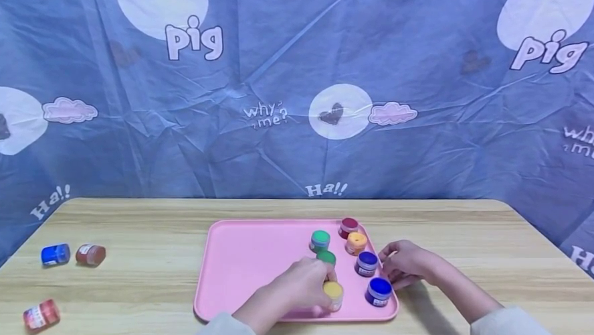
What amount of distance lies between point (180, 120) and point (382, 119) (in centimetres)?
40.0

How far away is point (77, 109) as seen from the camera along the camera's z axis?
0.525m

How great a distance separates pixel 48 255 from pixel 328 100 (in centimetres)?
57.6

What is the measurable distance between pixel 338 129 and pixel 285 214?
0.228 m

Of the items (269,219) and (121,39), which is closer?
(121,39)

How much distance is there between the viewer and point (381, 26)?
53.3 centimetres

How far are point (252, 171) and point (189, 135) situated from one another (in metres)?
0.161

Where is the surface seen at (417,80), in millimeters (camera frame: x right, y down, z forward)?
(223, -181, 592)

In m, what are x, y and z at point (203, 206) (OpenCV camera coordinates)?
(-0.208, 0.096, 0.679)

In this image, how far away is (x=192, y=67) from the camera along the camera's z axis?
0.528 m

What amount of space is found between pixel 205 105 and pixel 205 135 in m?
0.072

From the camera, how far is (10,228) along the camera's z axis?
50.7 cm

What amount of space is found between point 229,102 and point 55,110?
31.7 centimetres

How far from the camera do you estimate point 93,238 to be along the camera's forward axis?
555 mm

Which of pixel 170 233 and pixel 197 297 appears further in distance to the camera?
pixel 170 233

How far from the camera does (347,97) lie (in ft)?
1.994

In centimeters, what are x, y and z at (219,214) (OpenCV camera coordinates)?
(-16.5, 11.0, 65.2)

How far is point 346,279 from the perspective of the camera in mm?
540

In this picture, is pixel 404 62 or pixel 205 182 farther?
pixel 205 182

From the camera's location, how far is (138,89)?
1.710 feet

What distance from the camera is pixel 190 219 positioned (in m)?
0.626
